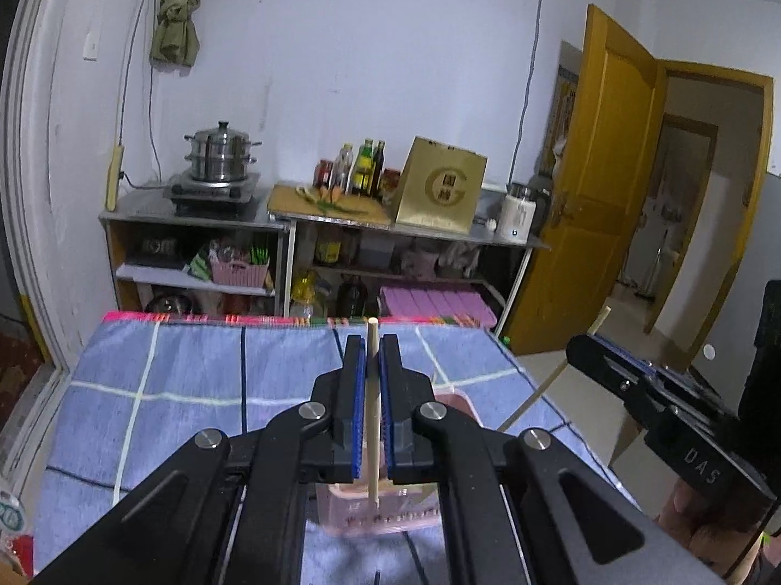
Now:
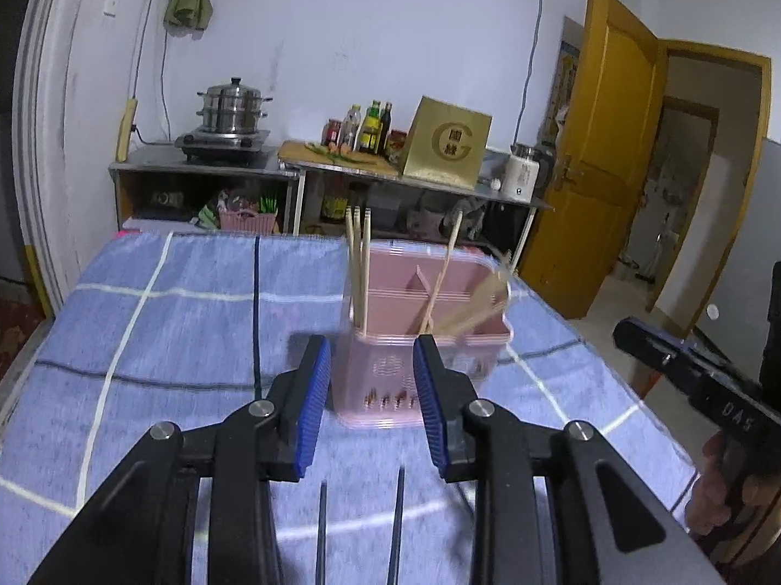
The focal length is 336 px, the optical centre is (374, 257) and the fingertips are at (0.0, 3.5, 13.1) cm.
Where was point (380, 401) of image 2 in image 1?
[359, 521]
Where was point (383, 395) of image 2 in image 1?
[361, 518]
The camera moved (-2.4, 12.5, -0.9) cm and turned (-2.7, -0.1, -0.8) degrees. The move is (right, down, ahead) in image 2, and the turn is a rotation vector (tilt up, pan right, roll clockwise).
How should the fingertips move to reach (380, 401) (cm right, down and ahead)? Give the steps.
Same point in image 1: (359, 521)
Lens distortion: too large to triangulate
Depth by eye ~ 28.5 cm
Right of the camera ~ 0.6 cm
Down from the camera ~ 13.1 cm
Offset = (right, down, depth) - fingertips = (0.6, 13.1, 28.5) - (0.0, 3.5, 13.1) = (0.6, 9.6, 15.4) cm
Would the fingertips close on that exact spot? no
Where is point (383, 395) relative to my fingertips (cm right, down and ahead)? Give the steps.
Same point in image 1: (361, 518)
Lens distortion: too large to triangulate
Depth by eye ~ 28.1 cm
Right of the camera ~ 0.8 cm
Down from the camera ~ 12.3 cm
Offset = (right, down, depth) - fingertips = (0.8, 12.3, 28.1) - (0.0, 3.5, 13.1) = (0.8, 8.8, 15.0) cm
Would the fingertips close on that exact spot? no
